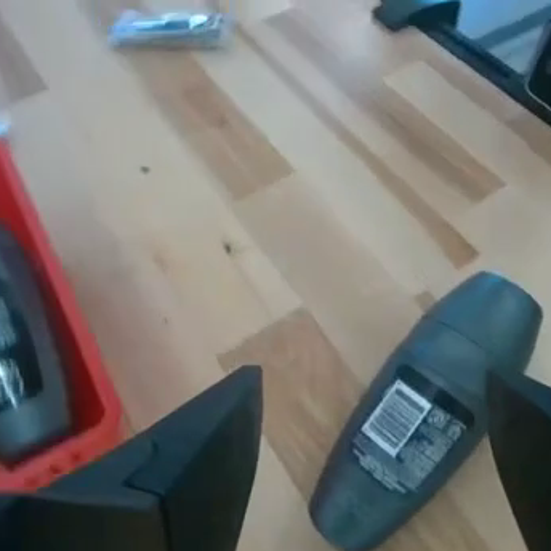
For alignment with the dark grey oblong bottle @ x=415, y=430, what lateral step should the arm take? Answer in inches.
right by 0.7
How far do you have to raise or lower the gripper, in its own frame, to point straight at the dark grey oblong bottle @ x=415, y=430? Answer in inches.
down by 2.0
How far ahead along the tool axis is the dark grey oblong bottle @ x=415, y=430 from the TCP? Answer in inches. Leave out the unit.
2.2
